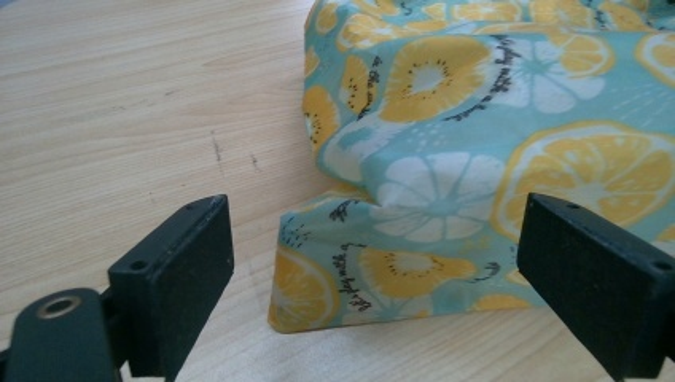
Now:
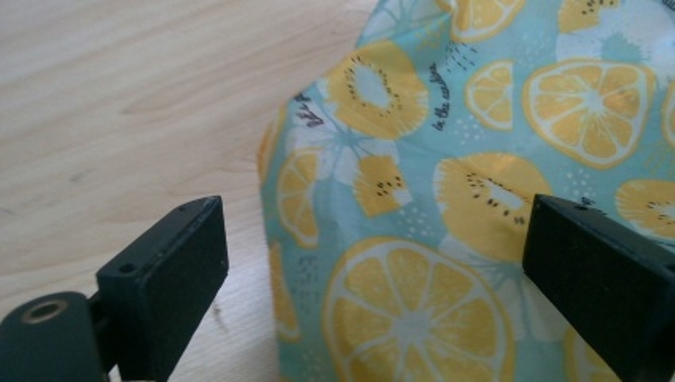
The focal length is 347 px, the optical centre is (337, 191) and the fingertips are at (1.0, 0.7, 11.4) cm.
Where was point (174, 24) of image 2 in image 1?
[242, 27]
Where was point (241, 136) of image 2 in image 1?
[281, 77]
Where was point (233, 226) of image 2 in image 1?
[271, 119]
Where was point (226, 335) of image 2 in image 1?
[261, 173]
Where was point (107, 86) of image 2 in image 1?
[195, 53]
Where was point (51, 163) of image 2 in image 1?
[153, 86]
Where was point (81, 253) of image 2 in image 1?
[167, 129]
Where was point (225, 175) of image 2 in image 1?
[268, 95]
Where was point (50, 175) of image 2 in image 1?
[151, 92]
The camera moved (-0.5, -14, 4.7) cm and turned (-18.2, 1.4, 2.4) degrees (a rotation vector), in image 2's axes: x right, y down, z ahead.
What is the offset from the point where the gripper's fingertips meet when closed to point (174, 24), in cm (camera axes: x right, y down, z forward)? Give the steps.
In image 1: (242, 27)
Lens distortion: small
With the camera's turn undone = (242, 27) rotated by (18.2, -1.4, -2.4) degrees = (197, -135)
Parallax in y = -135 - 24 = -159 px
Pixels from centre = -135 - 191 = -326 px
Depth = (focal length * move down - pixels from centre * move ahead) / parallax = (347 * (-14) - (-326) * 4.7) / (-159) = (-4858 - (-1532.2)) / (-159) = -3325.8 / (-159) = 20.9 cm
Right of the camera: about -10.0 cm
Down from the camera: about -10.2 cm
From the fingertips = (right, down, depth) - fingertips = (-10.0, -10.2, 20.9) - (1.0, 0.7, 11.4) = (-11.0, -10.9, 9.5) cm
Would the fingertips close on that exact spot? no
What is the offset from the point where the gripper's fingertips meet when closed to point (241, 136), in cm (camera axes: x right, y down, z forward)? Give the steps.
In image 1: (281, 77)
Lens distortion: small
With the camera's turn undone = (281, 77) rotated by (18.2, -1.4, -2.4) degrees = (253, -62)
Parallax in y = -62 - 136 = -198 px
Pixels from centre = -62 - 191 = -253 px
Depth = (focal length * move down - pixels from centre * move ahead) / parallax = (347 * (-14) - (-253) * 4.7) / (-198) = (-4858 - (-1189.1)) / (-198) = -3668.9 / (-198) = 18.5 cm
Right of the camera = (x - centre x) * depth / focal length = (241 - 337) * 18.5 / 347 = -5.1 cm
Down from the camera = (y - centre y) * depth / focal length = (136 - 191) * 18.5 / 347 = -2.9 cm
From the fingertips = (right, down, depth) - fingertips = (-5.1, -2.9, 18.5) - (1.0, 0.7, 11.4) = (-6.1, -3.6, 7.1) cm
Would the fingertips close on that exact spot? no
